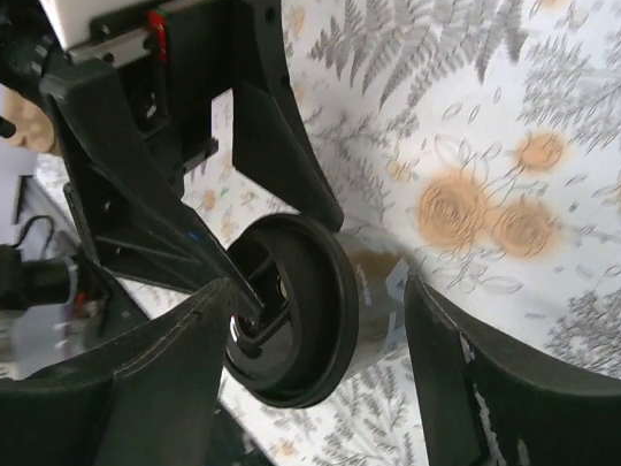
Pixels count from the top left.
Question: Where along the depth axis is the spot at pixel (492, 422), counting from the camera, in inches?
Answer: 2.8 in

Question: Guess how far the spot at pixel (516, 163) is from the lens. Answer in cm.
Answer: 23.0 cm

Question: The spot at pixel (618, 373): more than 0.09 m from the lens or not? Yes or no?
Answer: yes

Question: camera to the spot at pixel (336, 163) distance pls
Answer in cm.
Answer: 31.4 cm

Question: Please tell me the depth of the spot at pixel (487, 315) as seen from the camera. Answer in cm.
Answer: 23.9 cm

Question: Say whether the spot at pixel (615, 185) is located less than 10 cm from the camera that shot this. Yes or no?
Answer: no

